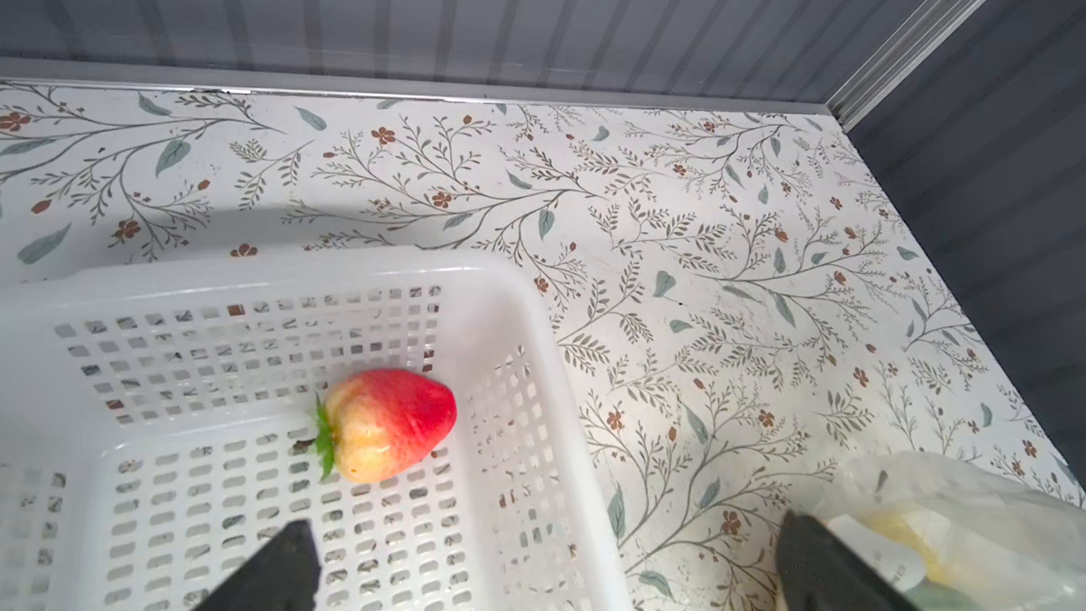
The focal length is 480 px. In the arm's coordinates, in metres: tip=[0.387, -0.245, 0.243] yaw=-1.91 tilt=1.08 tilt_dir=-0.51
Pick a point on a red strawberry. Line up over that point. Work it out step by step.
Red strawberry: pixel (387, 416)
Spot straight below the gripper: (423, 591)
Error right in the image ≈ -0.034 m
Error up in the image ≈ 0.074 m
Image right, in the arm's axes = (cos(yaw), sin(yaw)) = (cos(-1.91), sin(-1.91)) = (-0.333, -0.943)
Image up, in the arm's axes = (-sin(yaw), cos(yaw)) = (0.943, -0.333)
Move = error right · image right + error up · image up = -0.034 · (-0.333, -0.943) + 0.074 · (0.943, -0.333) = (0.081, 0.007) m
Target = tip + move = (0.387, -0.245) + (0.081, 0.007) = (0.468, -0.238) m
Length of the move = √(0.081² + 0.007²) = 0.081 m
Already lined up (within 0.02 m)? 0.081 ≥ 0.02, so no
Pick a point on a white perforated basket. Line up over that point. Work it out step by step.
White perforated basket: pixel (85, 419)
Spot straight below the gripper: (423, 591)
Error right in the image ≈ -0.181 m
Error up in the image ≈ 0.070 m
Image right, in the arm's axes = (cos(yaw), sin(yaw)) = (cos(-1.91), sin(-1.91)) = (-0.333, -0.943)
Image up, in the arm's axes = (-sin(yaw), cos(yaw)) = (0.943, -0.333)
Move = error right · image right + error up · image up = -0.181 · (-0.333, -0.943) + 0.070 · (0.943, -0.333) = (0.126, 0.147) m
Target = tip + move = (0.387, -0.245) + (0.126, 0.147) = (0.513, -0.098) m
Length of the move = √(0.126² + 0.147²) = 0.194 m
Already lined up (within 0.02 m)? 0.194 ≥ 0.02, so no
